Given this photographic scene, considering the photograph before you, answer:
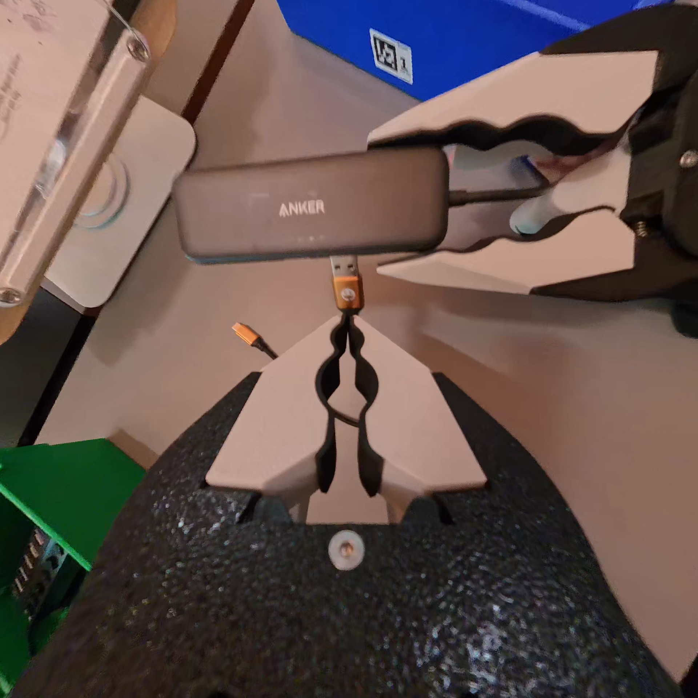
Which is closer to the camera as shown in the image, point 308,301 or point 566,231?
point 566,231

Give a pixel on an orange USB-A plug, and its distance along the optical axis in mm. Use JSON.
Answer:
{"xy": [346, 289], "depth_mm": 140}

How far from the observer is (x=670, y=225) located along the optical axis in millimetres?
112

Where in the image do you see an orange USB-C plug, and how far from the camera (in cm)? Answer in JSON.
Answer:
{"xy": [247, 336], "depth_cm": 27.5}

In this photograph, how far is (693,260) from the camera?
0.118 metres

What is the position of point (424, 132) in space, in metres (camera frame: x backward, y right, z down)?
(-0.111, 0.029, -0.082)

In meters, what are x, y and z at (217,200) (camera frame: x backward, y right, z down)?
(-0.128, -0.058, -0.065)

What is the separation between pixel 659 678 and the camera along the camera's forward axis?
0.134 feet

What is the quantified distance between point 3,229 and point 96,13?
0.495 ft

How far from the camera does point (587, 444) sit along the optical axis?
0.222m

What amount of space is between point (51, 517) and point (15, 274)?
168 mm

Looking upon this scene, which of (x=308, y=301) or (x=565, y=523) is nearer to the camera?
(x=565, y=523)

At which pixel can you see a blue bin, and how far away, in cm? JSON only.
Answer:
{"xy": [434, 34], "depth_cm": 19.8}

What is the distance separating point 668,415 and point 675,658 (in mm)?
167

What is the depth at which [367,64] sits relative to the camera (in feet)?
0.858

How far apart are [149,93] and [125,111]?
0.170 meters

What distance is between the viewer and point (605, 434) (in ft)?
0.723

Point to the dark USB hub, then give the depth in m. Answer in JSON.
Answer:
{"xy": [309, 207], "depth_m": 0.122}

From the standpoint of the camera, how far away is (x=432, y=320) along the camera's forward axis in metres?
0.251

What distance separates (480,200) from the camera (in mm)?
124

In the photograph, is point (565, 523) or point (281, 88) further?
point (281, 88)
